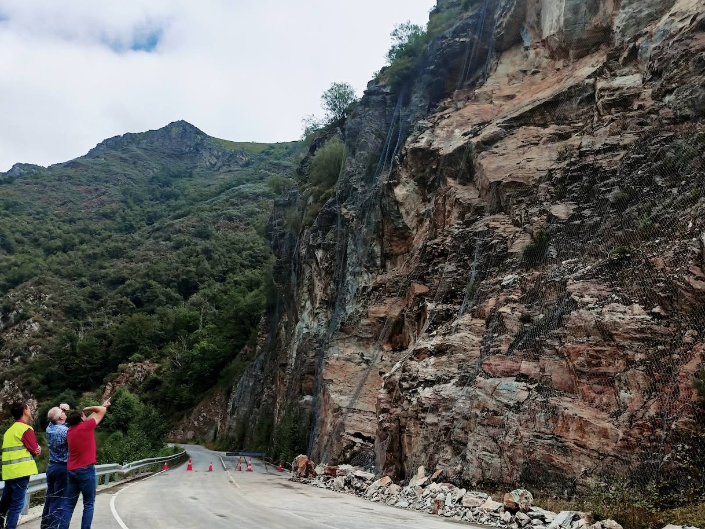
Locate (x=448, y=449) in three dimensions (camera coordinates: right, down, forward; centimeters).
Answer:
(242, 467, 1290)

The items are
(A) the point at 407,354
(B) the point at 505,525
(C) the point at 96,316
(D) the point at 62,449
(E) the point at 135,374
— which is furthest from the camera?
(C) the point at 96,316

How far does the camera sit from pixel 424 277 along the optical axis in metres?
19.3

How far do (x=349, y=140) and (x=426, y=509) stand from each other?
23865 millimetres

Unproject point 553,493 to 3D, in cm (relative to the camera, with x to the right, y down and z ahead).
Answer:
(391, 446, 1002)

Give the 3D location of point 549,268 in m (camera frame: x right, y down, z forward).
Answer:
(5.33, 0.10, 13.86)

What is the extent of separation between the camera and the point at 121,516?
8144 millimetres

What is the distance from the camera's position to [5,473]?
5.20 m

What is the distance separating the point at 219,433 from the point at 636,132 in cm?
4424

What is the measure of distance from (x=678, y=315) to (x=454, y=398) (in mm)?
5661

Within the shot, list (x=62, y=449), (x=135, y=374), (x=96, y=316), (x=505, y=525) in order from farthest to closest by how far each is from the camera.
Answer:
(x=96, y=316), (x=135, y=374), (x=505, y=525), (x=62, y=449)

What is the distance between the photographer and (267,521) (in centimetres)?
828

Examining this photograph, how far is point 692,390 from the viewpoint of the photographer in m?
8.95

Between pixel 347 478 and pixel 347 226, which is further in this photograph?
pixel 347 226

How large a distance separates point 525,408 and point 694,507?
390 centimetres

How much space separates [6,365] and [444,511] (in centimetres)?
6669

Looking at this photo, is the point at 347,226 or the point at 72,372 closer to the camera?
the point at 347,226

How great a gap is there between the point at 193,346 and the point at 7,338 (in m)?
26.8

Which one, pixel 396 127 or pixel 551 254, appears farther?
pixel 396 127

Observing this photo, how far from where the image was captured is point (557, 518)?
879cm

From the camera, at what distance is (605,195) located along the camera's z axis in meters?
14.0

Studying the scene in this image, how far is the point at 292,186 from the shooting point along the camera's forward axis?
44561mm

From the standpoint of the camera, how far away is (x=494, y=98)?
841 inches
